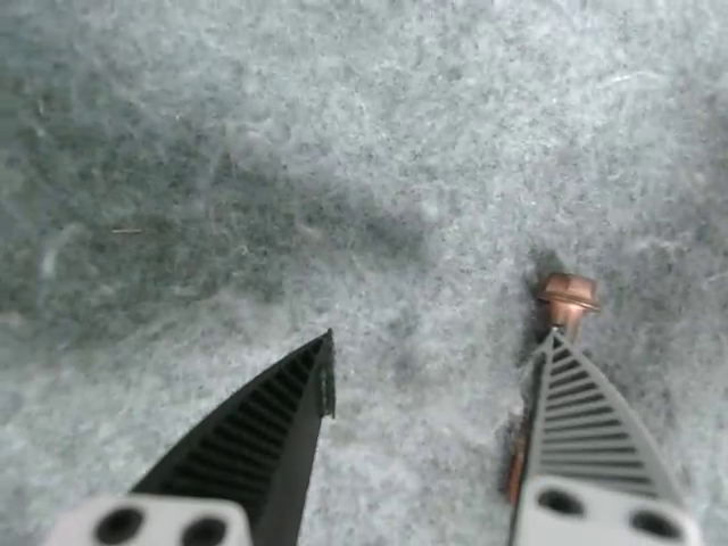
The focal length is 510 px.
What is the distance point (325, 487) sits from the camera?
0.141 meters

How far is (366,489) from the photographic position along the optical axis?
0.474 feet

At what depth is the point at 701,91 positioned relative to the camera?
0.669 feet

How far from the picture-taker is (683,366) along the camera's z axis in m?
0.189

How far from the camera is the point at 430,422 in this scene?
0.153 m

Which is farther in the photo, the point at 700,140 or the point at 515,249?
the point at 700,140

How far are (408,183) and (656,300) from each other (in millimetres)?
104

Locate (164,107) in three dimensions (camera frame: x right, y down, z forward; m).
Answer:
(-0.052, -0.043, 0.133)

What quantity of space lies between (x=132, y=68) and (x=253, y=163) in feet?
0.122

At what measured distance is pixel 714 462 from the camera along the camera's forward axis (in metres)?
0.191

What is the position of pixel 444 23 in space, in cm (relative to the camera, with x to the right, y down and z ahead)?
(2.5, -8.0, 16.5)

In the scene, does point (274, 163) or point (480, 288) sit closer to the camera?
point (274, 163)

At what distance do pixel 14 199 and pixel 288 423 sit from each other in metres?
0.084

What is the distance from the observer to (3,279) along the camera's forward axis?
11.9 cm

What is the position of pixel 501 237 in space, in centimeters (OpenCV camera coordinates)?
(4.4, -1.2, 16.6)

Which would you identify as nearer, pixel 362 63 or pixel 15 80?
pixel 15 80

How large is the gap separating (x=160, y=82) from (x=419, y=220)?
8.0cm

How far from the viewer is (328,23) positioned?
15.1 cm

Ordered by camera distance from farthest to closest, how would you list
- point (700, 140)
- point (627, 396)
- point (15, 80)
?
point (700, 140) > point (627, 396) > point (15, 80)

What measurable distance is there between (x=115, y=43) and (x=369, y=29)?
0.233 feet

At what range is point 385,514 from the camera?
146mm

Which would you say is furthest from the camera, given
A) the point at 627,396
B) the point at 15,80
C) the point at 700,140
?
the point at 700,140

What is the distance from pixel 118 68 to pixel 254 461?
0.337 ft
